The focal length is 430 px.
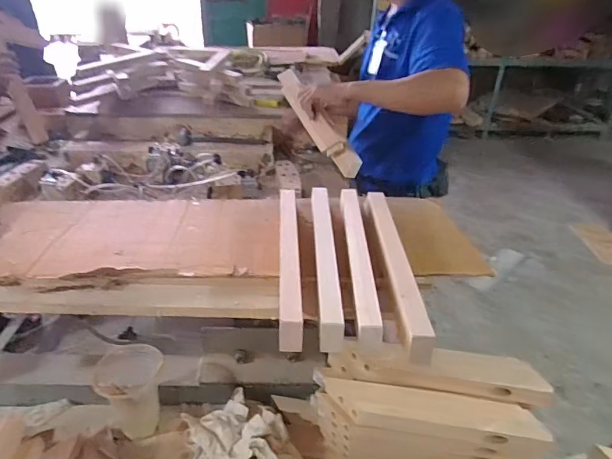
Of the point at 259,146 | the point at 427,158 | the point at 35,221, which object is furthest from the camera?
the point at 259,146

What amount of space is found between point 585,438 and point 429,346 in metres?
1.386

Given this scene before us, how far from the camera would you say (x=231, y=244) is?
2.625ft

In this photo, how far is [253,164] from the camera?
1.525 meters

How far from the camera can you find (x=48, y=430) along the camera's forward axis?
2.370 ft

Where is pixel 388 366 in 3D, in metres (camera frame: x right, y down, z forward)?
(0.124, 0.208, 0.662)

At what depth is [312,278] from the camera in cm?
68.2

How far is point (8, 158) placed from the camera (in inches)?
57.38

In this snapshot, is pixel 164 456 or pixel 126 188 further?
pixel 126 188

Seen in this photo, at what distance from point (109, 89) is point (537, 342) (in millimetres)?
2144

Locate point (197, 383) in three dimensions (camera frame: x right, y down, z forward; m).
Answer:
(-0.205, 0.290, 0.795)

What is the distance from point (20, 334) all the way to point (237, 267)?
1.413m

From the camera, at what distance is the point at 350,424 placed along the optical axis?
0.630m

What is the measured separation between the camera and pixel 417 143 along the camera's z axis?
1.209 meters

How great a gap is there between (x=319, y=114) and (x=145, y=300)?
0.655 m

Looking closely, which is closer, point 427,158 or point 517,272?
point 427,158

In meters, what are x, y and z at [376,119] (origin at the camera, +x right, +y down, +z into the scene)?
(0.202, -0.321, 1.263)

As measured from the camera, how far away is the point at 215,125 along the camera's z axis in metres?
1.781

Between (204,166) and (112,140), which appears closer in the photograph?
(204,166)

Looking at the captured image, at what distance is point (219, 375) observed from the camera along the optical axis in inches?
31.89

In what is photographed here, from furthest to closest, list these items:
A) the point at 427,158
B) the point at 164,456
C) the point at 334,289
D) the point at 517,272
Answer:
the point at 517,272 → the point at 427,158 → the point at 164,456 → the point at 334,289

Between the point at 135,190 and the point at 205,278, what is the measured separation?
0.750 metres

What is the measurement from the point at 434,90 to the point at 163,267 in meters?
0.656
